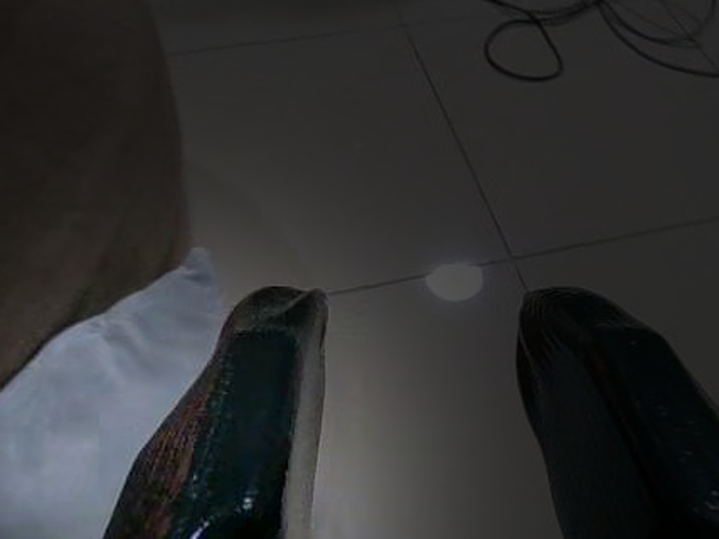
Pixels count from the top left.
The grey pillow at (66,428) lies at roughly 48.1 cm from the camera.
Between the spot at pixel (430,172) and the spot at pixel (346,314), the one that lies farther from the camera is the spot at pixel (430,172).
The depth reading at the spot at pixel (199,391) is 7.0 cm.
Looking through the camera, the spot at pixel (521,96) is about 115.5 cm away.
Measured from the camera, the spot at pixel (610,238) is 99.6 cm away.
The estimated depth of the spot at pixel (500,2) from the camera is 129.8 cm.
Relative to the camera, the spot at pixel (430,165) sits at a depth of 106.1 cm.
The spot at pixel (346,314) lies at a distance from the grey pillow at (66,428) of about 47.5 cm.
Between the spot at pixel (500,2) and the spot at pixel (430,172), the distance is 46.5 cm.
